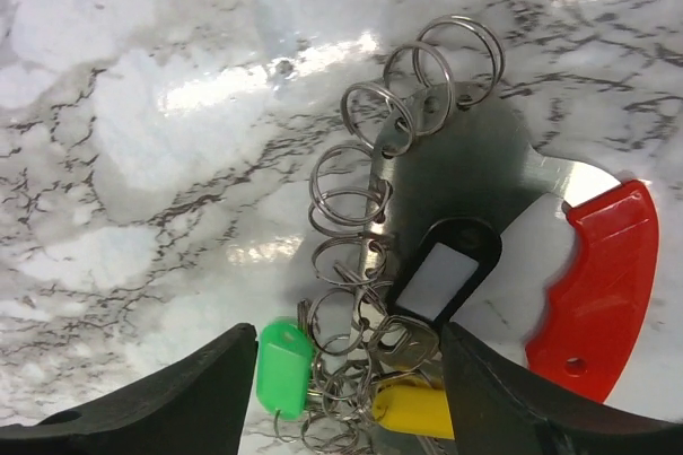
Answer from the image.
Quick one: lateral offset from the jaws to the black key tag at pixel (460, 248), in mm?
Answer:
35 to the right
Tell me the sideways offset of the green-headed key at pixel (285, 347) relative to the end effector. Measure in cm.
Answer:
2.3 to the left
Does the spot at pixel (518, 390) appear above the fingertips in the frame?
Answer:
no
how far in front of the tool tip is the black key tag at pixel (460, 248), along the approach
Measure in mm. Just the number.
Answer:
9
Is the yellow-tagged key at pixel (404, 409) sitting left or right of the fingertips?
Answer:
right
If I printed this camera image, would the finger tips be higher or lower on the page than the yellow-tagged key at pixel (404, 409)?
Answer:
higher
